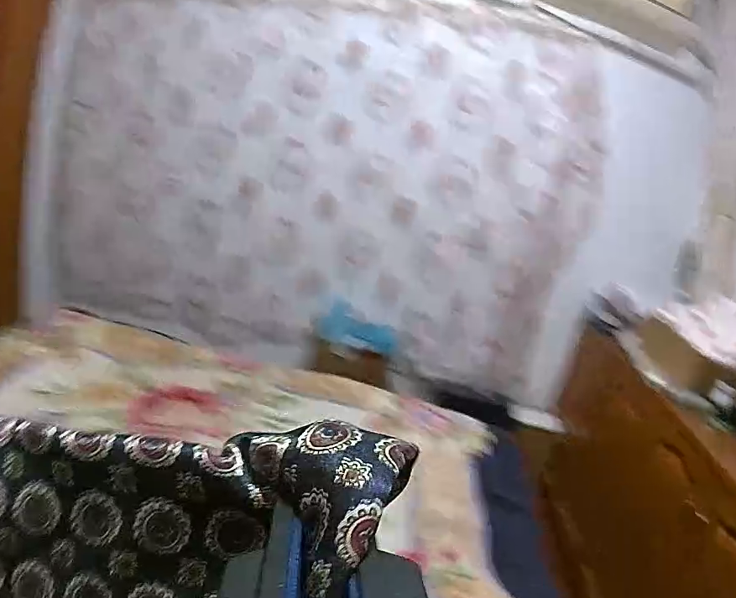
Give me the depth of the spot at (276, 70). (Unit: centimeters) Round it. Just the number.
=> 190
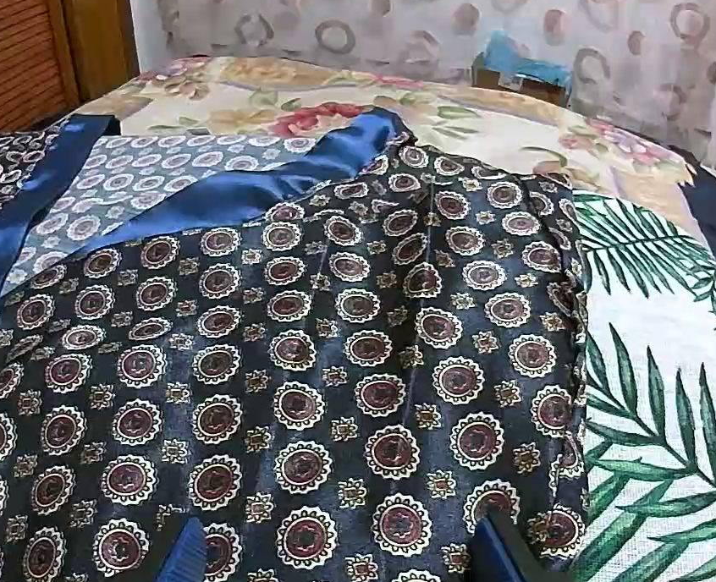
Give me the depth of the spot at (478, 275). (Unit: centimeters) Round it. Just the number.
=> 18
